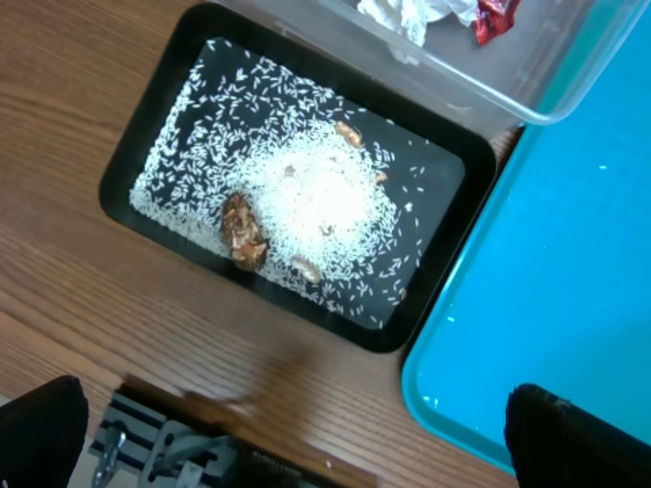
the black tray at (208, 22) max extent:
0.285 m
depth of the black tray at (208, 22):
0.353 m
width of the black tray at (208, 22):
0.197 m
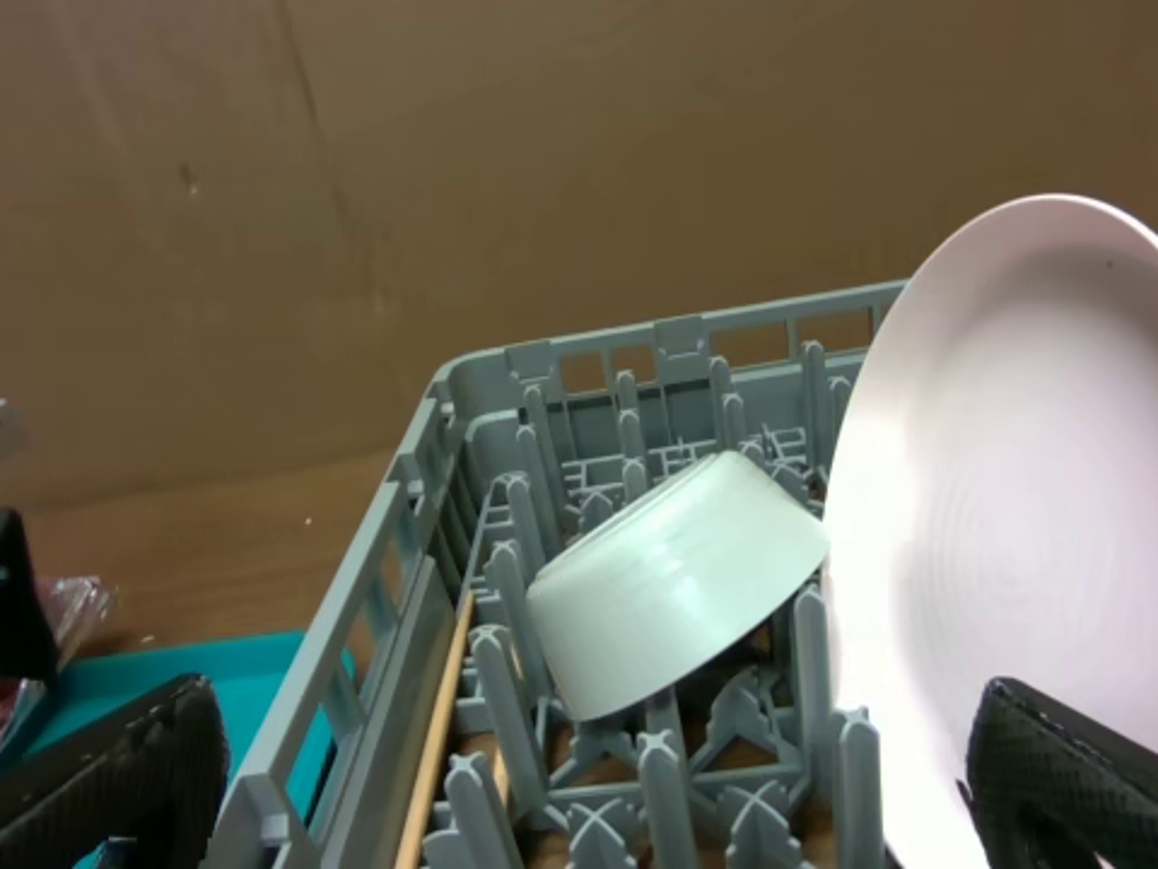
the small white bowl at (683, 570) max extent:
0.099 m
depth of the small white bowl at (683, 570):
0.239 m
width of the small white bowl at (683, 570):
0.053 m
